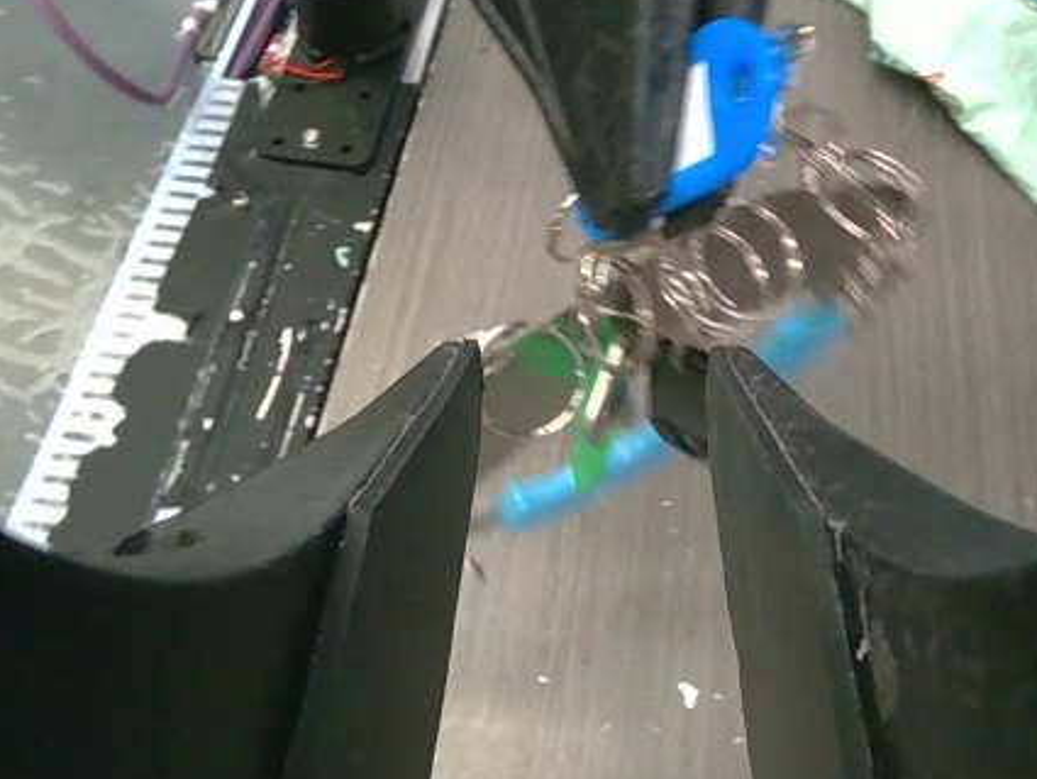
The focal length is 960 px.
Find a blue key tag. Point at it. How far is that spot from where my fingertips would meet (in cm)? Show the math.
Where the fingertips would meet: pixel (592, 365), depth ≈ 14.9 cm
Blue key tag: pixel (735, 79), depth ≈ 12.4 cm
Forward = object depth − fingertip depth = 12.4 − 14.9 = -2.5 cm
Right of the fingertips ≈ 1.9 cm
Down from the fingertips ≈ -4.0 cm
Straight-line distance = √(forward² + right² + down²) = √((-2.5)² + 1.9² + (-4.0)²) = 5.1 cm
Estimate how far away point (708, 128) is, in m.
0.128
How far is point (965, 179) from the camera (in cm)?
54.8
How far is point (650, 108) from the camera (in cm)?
13.0
